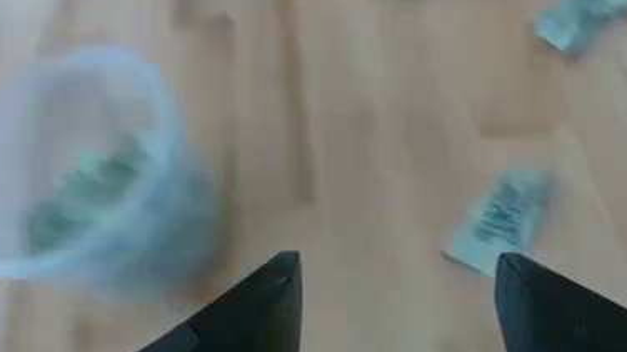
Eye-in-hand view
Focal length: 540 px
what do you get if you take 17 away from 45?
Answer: 45 minus 17 is 28.
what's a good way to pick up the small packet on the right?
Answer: pinch it gently by its edges
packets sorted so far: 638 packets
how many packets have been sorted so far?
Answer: 638 packets have been sorted so far.
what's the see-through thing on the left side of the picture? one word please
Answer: cup
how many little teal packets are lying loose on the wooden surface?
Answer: two packets
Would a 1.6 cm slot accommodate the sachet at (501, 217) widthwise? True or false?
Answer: False
